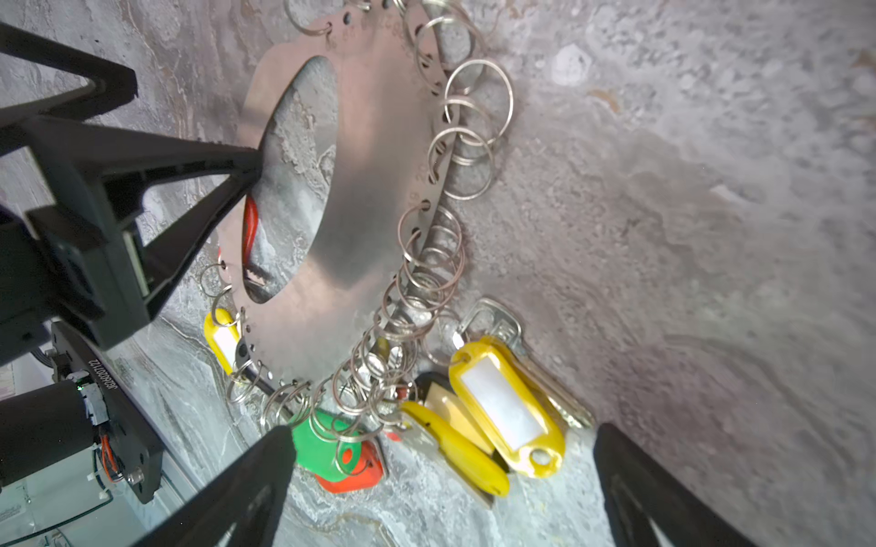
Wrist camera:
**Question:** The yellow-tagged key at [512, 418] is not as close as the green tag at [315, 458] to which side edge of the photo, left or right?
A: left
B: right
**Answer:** A

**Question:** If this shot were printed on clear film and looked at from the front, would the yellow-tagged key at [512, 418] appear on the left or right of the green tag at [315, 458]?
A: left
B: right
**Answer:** B

